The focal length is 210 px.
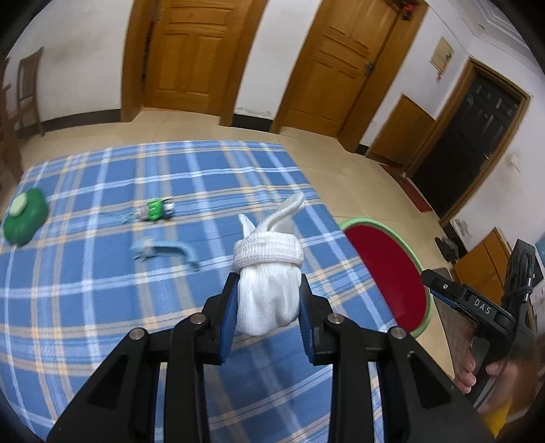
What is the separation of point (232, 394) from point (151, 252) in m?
0.157

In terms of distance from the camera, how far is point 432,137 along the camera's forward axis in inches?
72.80

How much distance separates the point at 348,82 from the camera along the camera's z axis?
5.440 feet

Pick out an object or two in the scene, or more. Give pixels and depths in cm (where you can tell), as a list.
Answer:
- red bin [385,273]
- rolled white glove [269,273]: 10.3 cm
- checked tablecloth [102,307]: 14.0 cm
- green lidded container [24,218]

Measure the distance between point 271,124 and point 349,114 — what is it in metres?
0.977

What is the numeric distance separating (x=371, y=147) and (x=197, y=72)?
1958 mm

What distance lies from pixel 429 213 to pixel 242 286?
253.1 cm

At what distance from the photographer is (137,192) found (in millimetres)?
238

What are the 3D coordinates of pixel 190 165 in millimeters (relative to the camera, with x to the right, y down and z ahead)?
(-125, -95, 304)

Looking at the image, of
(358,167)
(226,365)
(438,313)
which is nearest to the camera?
(226,365)

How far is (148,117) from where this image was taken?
4.676 ft

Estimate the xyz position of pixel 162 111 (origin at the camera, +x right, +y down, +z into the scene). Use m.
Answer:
(-0.993, -1.054, 1.540)

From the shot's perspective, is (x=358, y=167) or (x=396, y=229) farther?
(x=358, y=167)

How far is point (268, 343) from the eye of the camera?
173 mm

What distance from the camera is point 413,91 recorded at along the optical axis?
4.849 ft

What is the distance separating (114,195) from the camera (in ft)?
0.732

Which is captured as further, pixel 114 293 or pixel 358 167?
pixel 358 167

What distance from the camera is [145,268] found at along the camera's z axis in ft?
0.599
